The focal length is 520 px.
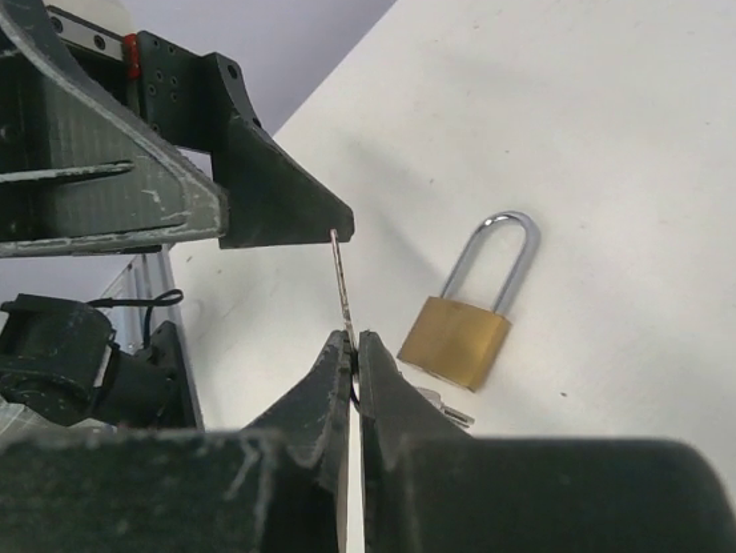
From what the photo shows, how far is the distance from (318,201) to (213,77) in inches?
3.49

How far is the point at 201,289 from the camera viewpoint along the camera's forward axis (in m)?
0.546

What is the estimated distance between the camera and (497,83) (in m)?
0.412

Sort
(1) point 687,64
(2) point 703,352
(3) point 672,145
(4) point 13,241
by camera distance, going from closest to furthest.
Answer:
(4) point 13,241, (2) point 703,352, (3) point 672,145, (1) point 687,64

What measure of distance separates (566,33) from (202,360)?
407 millimetres

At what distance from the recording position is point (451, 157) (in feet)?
1.316

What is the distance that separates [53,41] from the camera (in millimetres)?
164

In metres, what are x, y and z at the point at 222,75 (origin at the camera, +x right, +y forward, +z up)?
(-0.073, 0.259, 0.101)

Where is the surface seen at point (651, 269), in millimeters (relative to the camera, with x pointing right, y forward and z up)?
(143, 261, 3)

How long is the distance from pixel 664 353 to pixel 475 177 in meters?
0.182

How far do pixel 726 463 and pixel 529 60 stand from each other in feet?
1.024

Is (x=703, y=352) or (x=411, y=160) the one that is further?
(x=411, y=160)

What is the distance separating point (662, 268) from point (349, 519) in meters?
0.233

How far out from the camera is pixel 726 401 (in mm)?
214

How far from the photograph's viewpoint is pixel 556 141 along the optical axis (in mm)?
343

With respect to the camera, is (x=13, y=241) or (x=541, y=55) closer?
(x=13, y=241)

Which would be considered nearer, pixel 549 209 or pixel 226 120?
pixel 226 120

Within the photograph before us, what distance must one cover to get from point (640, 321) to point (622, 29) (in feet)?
0.732

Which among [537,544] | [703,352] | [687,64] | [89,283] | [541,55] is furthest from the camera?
[89,283]

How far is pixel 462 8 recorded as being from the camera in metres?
0.504

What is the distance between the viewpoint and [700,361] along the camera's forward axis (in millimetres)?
227

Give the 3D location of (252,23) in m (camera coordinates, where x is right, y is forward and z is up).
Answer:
(-0.140, 0.622, 0.305)

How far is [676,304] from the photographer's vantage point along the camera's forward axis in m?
0.245
